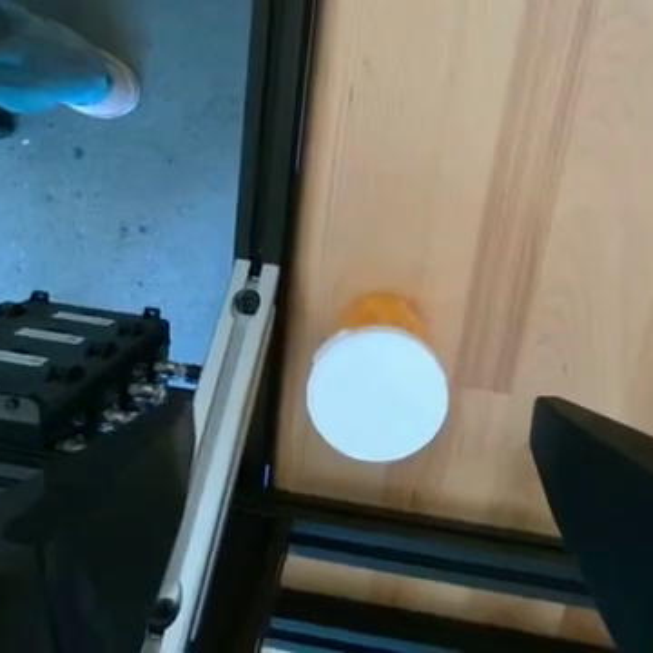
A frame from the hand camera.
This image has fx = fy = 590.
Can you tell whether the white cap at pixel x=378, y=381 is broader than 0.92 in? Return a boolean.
True
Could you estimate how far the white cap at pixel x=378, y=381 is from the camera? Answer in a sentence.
The z-distance from the camera to the white cap at pixel x=378, y=381 is 18.4 cm.
